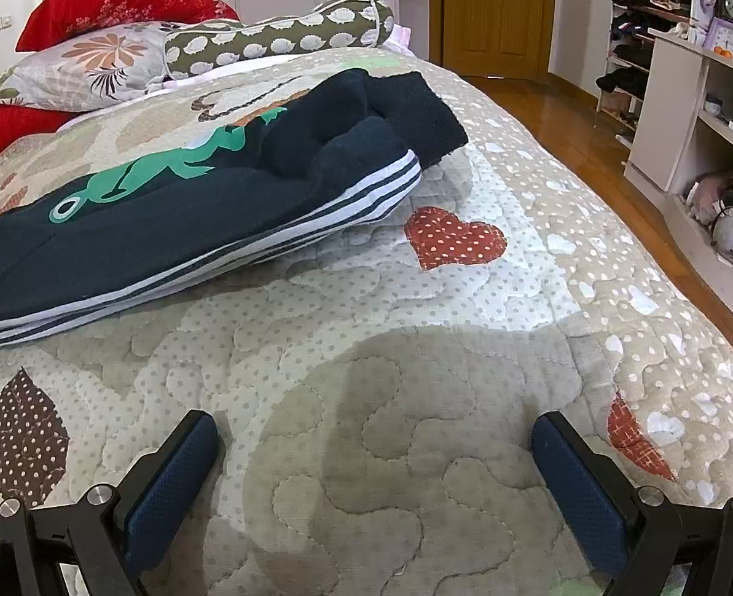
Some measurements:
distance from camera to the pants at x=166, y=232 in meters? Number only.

0.142

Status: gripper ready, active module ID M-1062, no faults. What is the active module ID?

M-1062

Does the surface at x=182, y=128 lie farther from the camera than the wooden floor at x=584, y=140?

no

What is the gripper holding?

Nothing, its jaws are open and empty.

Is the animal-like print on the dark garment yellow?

No, that print is green.

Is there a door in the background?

Yes, a brown one.

